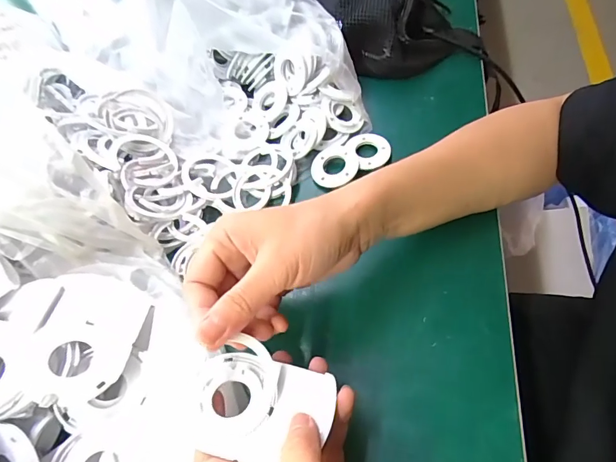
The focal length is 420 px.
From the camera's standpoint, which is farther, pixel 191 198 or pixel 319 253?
pixel 191 198

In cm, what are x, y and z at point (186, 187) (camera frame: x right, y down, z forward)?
(-10.1, -3.7, 37.7)

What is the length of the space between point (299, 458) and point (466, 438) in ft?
0.41

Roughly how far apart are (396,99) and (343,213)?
25.3 cm

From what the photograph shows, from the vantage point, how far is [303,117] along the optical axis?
0.42 m

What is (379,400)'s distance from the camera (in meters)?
0.28

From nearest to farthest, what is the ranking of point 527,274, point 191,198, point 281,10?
point 191,198
point 281,10
point 527,274

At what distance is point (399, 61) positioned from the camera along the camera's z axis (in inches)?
18.09

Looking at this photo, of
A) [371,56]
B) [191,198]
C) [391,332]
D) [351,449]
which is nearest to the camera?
[351,449]

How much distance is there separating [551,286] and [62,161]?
1109 mm

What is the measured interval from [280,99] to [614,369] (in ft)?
1.25

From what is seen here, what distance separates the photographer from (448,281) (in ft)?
1.03

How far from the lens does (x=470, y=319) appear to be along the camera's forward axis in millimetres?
298

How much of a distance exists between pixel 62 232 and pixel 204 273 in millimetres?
126

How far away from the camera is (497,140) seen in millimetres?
308

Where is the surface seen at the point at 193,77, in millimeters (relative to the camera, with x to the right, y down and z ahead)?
(-113, -155, 448)

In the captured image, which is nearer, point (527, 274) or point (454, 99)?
point (454, 99)

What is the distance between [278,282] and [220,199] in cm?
16.8

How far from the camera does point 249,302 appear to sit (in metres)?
0.23

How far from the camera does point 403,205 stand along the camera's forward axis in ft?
0.92

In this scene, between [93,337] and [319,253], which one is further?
[93,337]

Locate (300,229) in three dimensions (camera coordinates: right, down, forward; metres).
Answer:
(-0.003, -0.001, 0.246)

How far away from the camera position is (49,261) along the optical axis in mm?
305
